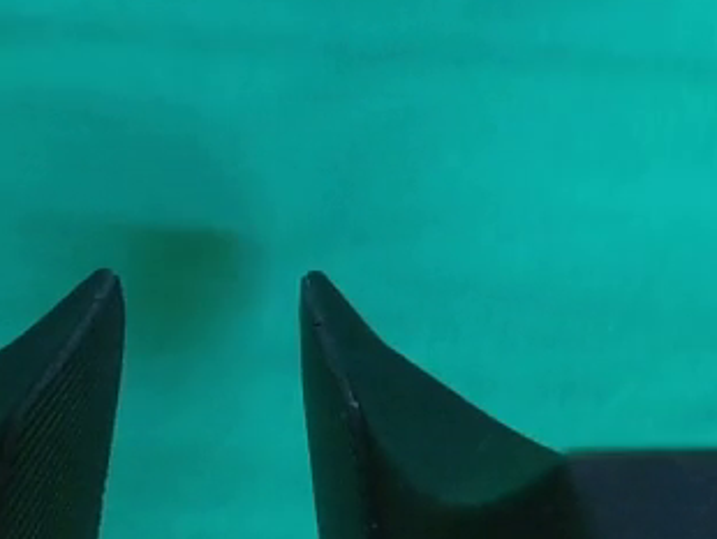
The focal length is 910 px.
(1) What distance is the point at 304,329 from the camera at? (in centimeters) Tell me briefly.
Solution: 12.5 centimetres.
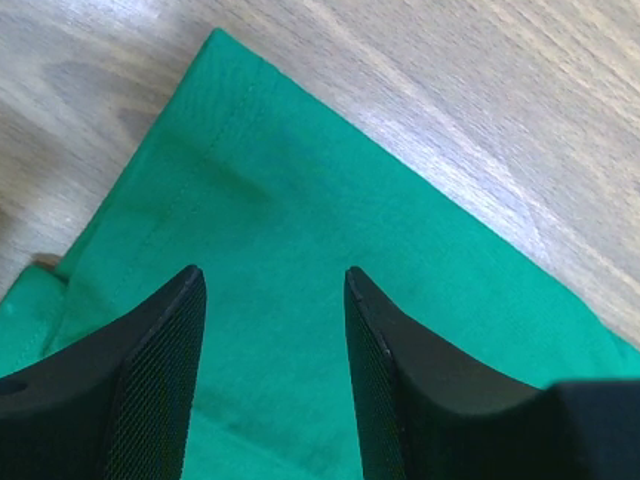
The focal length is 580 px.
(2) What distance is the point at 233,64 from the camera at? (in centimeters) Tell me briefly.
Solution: 16.6 centimetres.
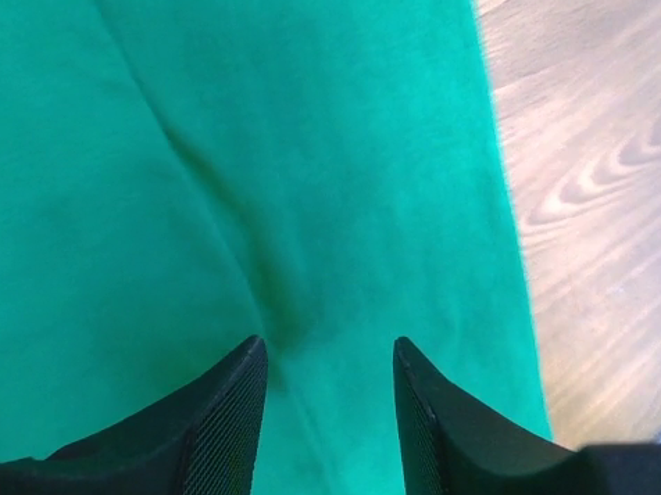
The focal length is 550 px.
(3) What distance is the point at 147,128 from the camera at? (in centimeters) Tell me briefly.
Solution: 13.8 centimetres.
